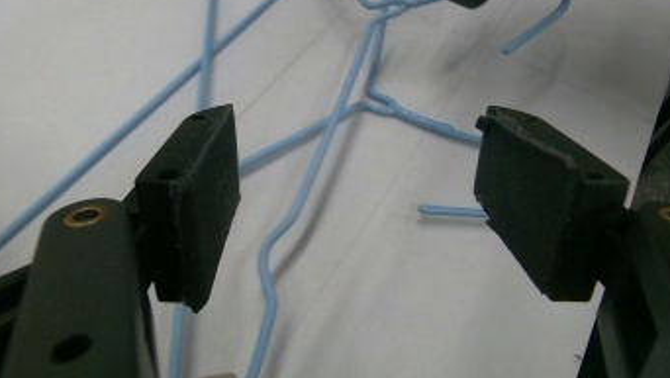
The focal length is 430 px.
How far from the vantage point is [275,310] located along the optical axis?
0.19 metres

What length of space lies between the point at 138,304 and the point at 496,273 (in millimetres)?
175

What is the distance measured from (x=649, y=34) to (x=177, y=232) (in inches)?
13.18

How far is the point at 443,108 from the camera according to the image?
0.24 m

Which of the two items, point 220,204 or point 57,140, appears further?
point 57,140

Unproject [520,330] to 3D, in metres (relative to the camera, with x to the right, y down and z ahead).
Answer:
(0.081, 0.061, 0.188)

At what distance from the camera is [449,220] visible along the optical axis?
211 millimetres

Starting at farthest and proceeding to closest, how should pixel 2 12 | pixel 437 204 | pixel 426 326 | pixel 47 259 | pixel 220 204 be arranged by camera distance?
pixel 2 12, pixel 437 204, pixel 426 326, pixel 220 204, pixel 47 259

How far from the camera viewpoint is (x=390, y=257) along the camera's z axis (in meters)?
0.20

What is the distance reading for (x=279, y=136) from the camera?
231 mm

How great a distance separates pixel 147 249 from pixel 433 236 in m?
0.15

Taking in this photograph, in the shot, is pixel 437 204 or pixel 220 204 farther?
pixel 437 204

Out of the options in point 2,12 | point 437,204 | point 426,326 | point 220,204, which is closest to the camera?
point 220,204

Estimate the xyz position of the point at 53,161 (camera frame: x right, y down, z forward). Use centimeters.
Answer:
(-14.4, -1.4, 21.5)

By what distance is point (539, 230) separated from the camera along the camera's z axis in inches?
3.48

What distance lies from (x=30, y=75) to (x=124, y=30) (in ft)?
0.20

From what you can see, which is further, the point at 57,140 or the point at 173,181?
the point at 57,140

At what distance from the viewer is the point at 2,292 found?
0.223ft

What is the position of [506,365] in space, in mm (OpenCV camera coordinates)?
(72, 74, 180)

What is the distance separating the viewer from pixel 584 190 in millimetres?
77

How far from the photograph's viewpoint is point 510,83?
0.842 feet

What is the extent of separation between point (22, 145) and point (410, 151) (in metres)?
0.20

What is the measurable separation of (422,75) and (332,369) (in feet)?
0.57
